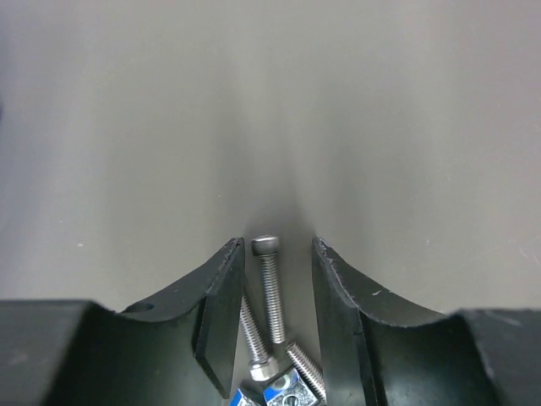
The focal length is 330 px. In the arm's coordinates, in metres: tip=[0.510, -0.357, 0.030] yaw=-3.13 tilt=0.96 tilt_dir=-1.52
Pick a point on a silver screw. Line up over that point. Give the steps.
Silver screw: at (270, 291)
Where the gripper would land: (277, 245)
Error right in the image ~ -0.003 m
Error up in the image ~ -0.020 m
Image right, in the arm's axes = (cos(yaw), sin(yaw)) = (cos(-3.13), sin(-3.13)) = (-1.000, -0.012)
Image up, in the arm's axes = (-sin(yaw), cos(yaw)) = (0.012, -1.000)
Move = error right * image right + error up * image up = -0.003 * (-1.000, -0.012) + (-0.020) * (0.012, -1.000) = (0.003, 0.020) m
Goal = tip + move = (0.510, -0.357) + (0.003, 0.020) = (0.513, -0.337) m
Distance to move = sqrt(0.003**2 + 0.020**2) = 0.02022 m
Lined up before the move (within 0.02 m)? 0.02022 >= 0.02, so no
